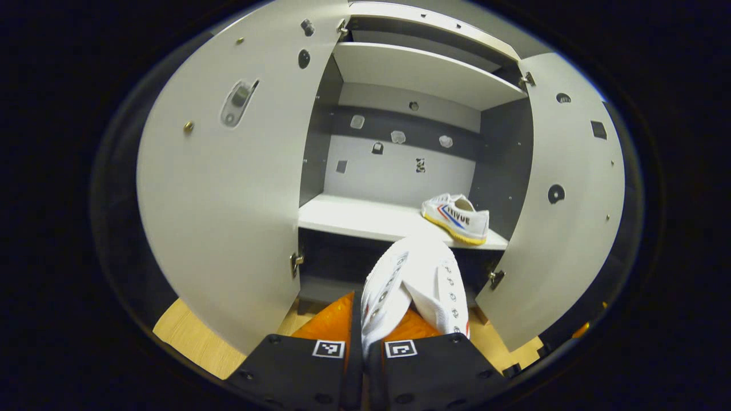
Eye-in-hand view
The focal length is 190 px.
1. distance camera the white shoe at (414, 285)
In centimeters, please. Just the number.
10.8
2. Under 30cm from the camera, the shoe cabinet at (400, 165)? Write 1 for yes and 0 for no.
0
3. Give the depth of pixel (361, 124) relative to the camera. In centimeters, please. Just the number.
52.0
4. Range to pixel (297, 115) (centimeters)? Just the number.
22.3
